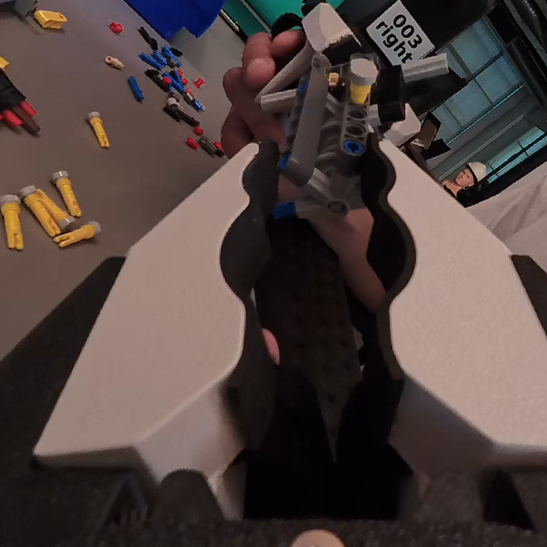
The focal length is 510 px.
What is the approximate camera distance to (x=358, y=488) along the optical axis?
0.254 meters

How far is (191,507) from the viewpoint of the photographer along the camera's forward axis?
0.062 metres

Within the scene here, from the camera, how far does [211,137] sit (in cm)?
45.6

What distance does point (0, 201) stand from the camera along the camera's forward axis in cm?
20.8

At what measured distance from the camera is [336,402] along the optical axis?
288 millimetres

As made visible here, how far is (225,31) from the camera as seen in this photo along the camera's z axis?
79.6 centimetres

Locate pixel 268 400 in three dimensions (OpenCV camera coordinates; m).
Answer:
(0.000, 0.020, 0.089)

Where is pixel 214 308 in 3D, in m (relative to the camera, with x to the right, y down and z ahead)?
(-0.009, 0.005, 0.087)

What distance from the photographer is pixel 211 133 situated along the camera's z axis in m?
0.463

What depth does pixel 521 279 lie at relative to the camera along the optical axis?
8.7 cm

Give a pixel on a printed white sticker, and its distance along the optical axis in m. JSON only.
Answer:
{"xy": [400, 40], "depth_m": 0.316}
